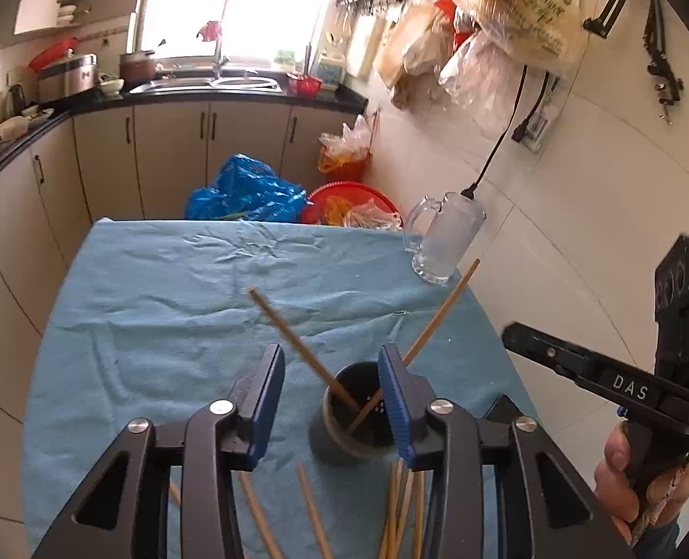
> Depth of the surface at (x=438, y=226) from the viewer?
0.459 m
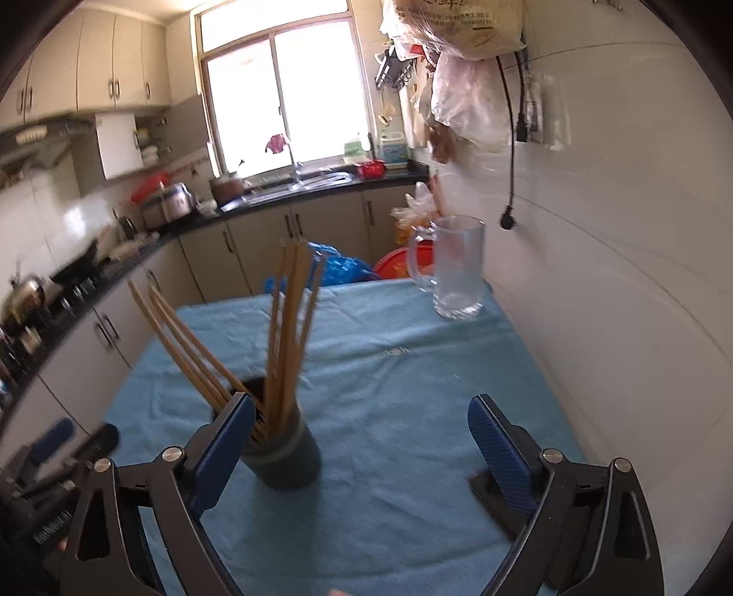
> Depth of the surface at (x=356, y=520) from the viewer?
0.214 m
